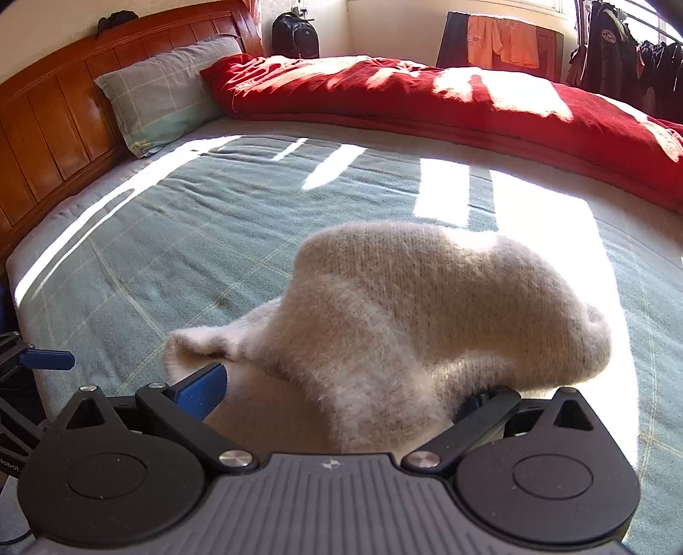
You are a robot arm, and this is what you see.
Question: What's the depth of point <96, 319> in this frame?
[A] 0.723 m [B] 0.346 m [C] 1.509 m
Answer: B

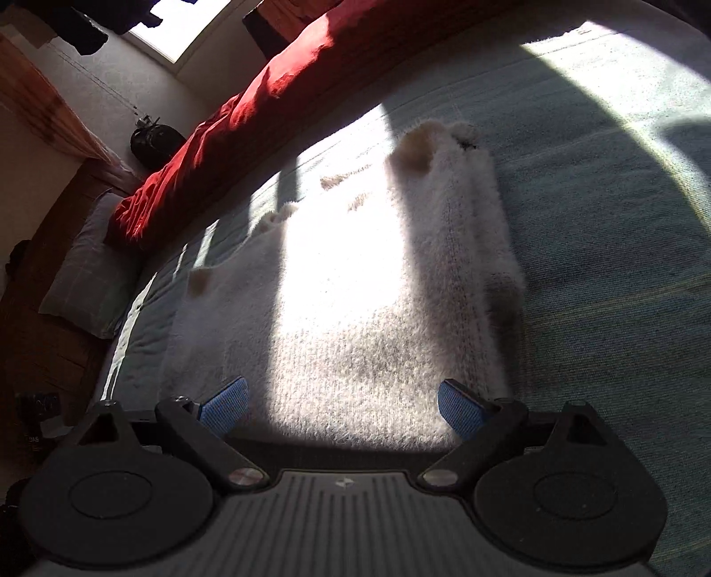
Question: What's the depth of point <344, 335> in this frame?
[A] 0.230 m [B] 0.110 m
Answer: A

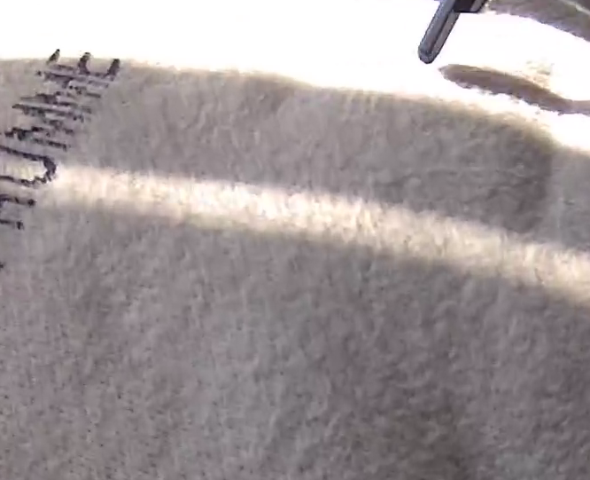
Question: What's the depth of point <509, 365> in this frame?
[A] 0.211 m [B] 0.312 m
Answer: A

